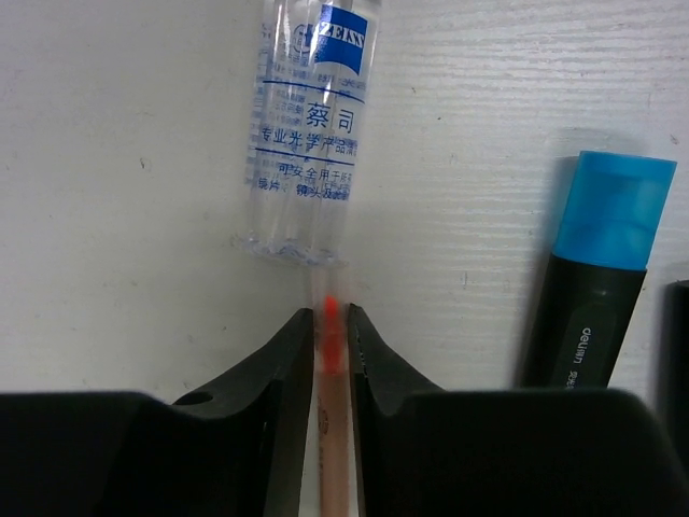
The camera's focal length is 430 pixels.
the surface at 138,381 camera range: 16.8 cm
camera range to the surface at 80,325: 16.6 cm
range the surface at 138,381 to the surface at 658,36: 21.2 cm
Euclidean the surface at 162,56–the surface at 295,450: 12.9 cm
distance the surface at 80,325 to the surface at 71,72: 9.3 cm
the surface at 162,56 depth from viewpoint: 14.0 cm
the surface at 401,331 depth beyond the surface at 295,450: 5.7 cm
